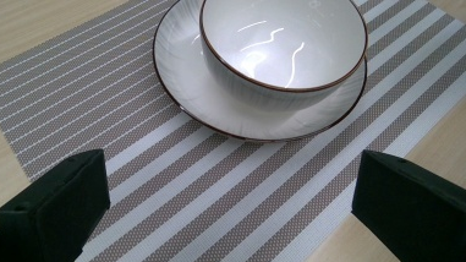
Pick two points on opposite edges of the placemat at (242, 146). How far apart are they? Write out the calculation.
Actual size: about 33.8 cm
Edge pixels: (11, 146), (412, 146)
Size in the image = 412 - 11 = 401 px
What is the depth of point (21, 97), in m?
0.24
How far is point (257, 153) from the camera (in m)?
0.22
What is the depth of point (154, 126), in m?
0.23
